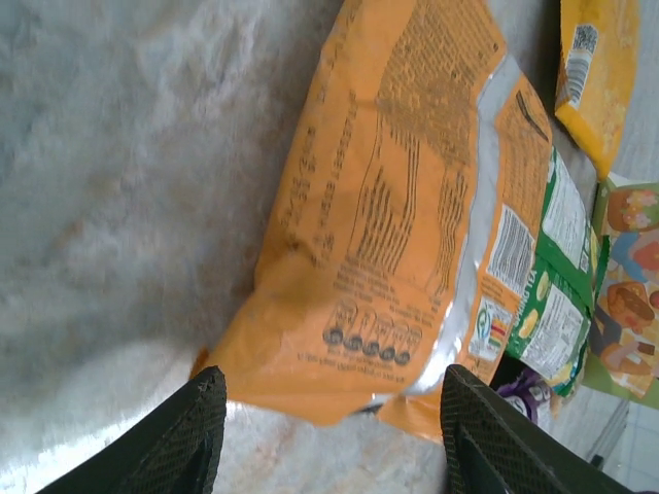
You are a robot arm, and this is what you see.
depth reading for pixel (298, 390) ... 0.115 meters
pixel (485, 426) → the orange packet @ (391, 206) length ... 0.067 meters
depth to pixel (226, 189) ... 0.115 meters
the orange packet @ (391, 206) camera depth ... 0.120 meters
closer to viewer pixel (139, 104) vs pixel (485, 426) ... Pixel (485, 426)
pixel (353, 435) distance from viewpoint ... 0.173 meters
